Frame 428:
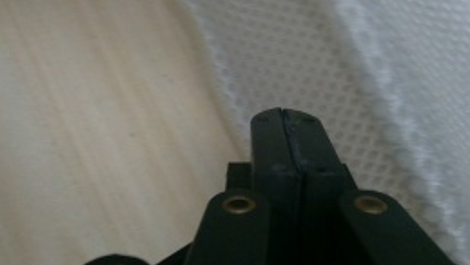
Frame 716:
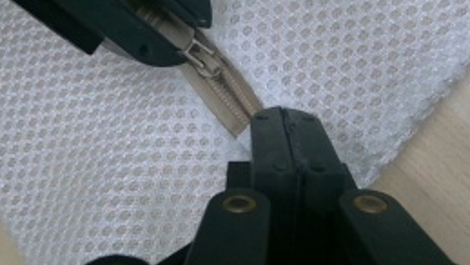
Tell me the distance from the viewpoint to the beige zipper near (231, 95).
4.1 inches.
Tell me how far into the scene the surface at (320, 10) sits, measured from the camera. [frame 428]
5.3 inches.
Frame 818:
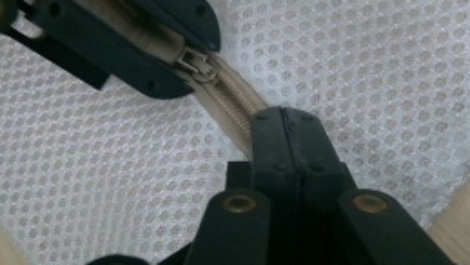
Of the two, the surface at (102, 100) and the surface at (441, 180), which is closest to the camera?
The surface at (441, 180).
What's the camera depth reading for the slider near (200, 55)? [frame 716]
4.5 inches.
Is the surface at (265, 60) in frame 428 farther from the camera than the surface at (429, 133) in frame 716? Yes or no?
Yes.
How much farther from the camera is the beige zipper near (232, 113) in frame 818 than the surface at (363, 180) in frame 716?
0.9 inches.
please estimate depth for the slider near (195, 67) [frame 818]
4.6 inches.
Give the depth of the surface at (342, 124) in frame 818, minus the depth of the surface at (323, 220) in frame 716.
1.5 inches.
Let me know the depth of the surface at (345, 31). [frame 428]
5.3 inches.
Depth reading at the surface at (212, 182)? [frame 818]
4.5 inches.
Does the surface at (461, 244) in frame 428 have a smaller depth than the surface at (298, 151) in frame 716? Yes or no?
No.
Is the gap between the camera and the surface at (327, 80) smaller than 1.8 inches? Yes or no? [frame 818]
No.
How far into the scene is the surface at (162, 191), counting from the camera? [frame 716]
4.1 inches.
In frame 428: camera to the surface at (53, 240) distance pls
4.8 inches.
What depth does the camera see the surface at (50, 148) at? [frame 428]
4.9 inches.
